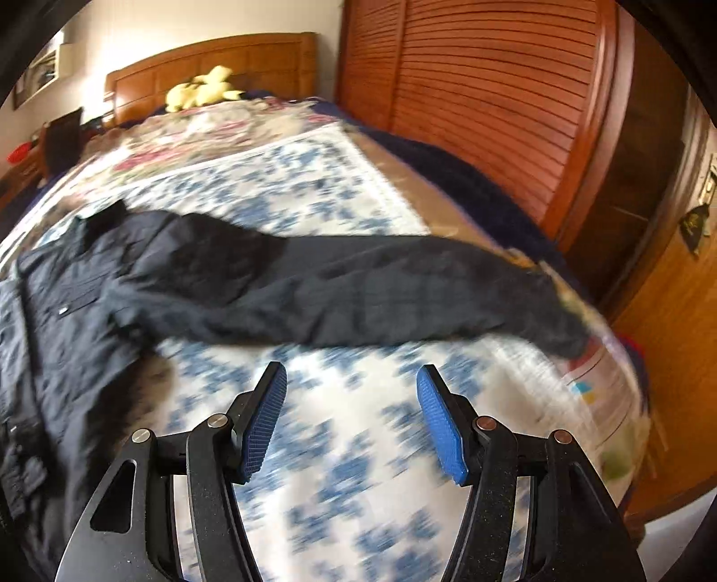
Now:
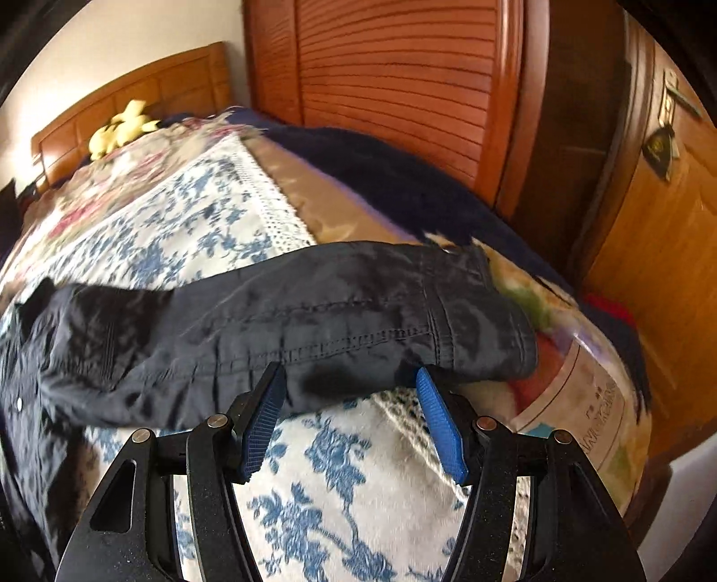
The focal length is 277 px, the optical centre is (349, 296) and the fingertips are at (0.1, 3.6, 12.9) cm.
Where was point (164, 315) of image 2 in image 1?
[279, 257]
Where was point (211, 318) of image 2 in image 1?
[342, 266]
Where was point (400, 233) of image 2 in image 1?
[492, 243]
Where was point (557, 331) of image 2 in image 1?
[592, 333]
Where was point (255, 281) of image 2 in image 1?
[385, 248]
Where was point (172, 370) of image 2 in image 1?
[304, 296]
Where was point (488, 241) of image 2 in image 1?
[552, 264]
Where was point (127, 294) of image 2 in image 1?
[239, 230]
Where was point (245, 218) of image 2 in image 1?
[360, 198]
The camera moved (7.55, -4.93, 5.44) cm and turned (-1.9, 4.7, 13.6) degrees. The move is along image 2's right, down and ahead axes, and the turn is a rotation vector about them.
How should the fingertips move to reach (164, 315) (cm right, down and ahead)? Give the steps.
In image 1: (279, 257)
Lens distortion: too large to triangulate
Depth ~ 22.1 cm
Right of the camera ~ -17.7 cm
Down from the camera ~ 1.8 cm
From the fingertips = (right, down, depth) - fingertips = (-17.7, 1.8, 22.1) - (0.1, 3.6, 12.9) = (-17.8, -1.8, 9.2) cm
Between the fingers? no
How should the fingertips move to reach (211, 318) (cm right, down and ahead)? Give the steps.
In image 1: (342, 266)
Lens distortion: too large to triangulate
Depth ~ 19.0 cm
Right of the camera ~ -10.4 cm
Down from the camera ~ 1.7 cm
From the fingertips = (right, down, depth) - fingertips = (-10.4, 1.7, 19.0) - (0.1, 3.6, 12.9) = (-10.5, -1.9, 6.1) cm
Between the fingers? no
